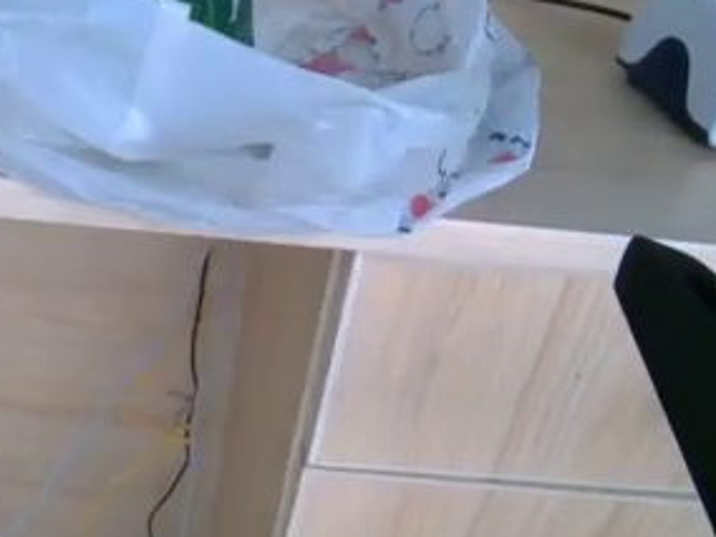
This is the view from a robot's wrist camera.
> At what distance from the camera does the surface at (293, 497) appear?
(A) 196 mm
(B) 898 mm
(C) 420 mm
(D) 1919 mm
C
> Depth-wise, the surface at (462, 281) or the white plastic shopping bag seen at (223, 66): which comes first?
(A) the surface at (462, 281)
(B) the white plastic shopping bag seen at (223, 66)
B
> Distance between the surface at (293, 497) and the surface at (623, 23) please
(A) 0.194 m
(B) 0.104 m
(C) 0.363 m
C
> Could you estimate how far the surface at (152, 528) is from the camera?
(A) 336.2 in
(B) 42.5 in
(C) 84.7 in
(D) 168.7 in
B
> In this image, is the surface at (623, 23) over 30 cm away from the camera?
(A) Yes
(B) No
A
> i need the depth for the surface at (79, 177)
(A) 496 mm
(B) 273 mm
B
